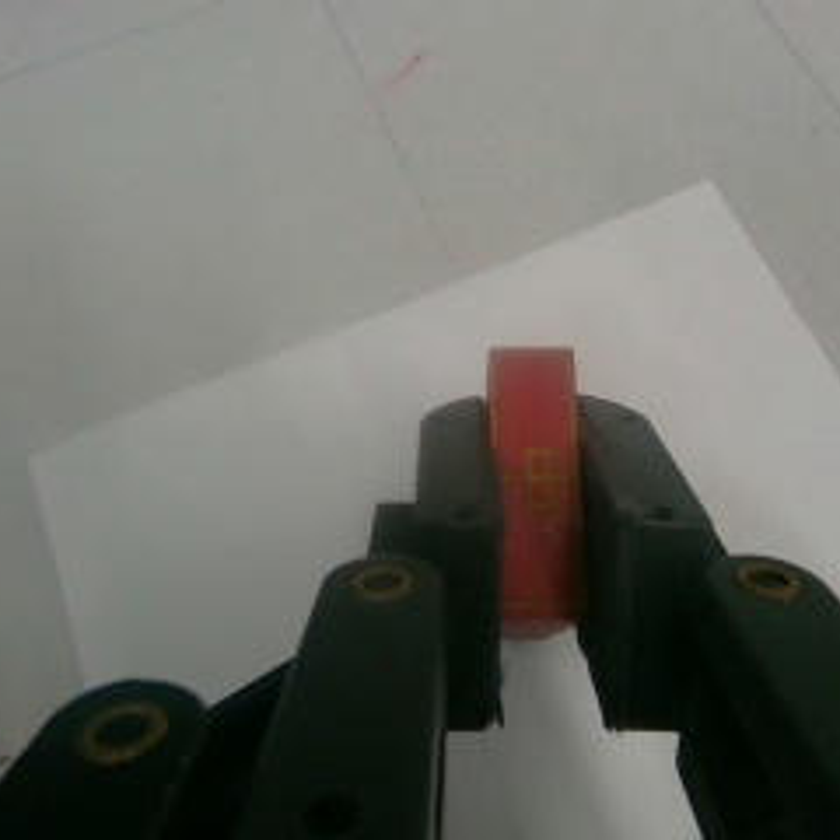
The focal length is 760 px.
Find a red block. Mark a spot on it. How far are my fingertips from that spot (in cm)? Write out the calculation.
Where the fingertips would meet: at (520, 463), depth ~ 11.2 cm
Red block: at (530, 372), depth ~ 9.8 cm
Forward = object depth - fingertip depth = 9.8 - 11.2 = -1.4 cm
Right of the fingertips ~ 0.0 cm
Down from the fingertips ~ -1.2 cm
Distance = sqrt(forward**2 + right**2 + down**2) = sqrt((-1.4)**2 + 0.0**2 + (-1.2)**2) = 1.8 cm
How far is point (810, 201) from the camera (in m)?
0.157
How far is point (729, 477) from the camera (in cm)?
13.7
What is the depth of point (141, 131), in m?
0.172
